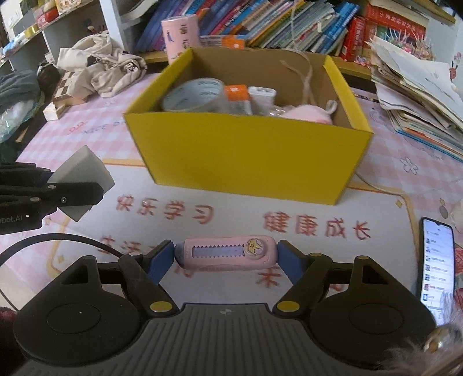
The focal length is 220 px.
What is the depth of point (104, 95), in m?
0.482
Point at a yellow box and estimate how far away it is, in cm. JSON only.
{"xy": [254, 156], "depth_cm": 21.1}
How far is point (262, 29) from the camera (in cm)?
45.4
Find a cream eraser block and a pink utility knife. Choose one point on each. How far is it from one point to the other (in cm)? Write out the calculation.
Cream eraser block: at (84, 167), depth ≈ 15.0 cm
Pink utility knife: at (238, 252), depth ≈ 13.7 cm
Gap across the image ≈ 13.8 cm
Depth gap = 15.0 − 13.7 = 1.3 cm
Total distance = √(gap across the image² + depth gap²) = √(13.8² + 1.3²) = 13.9 cm
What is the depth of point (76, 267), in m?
0.071
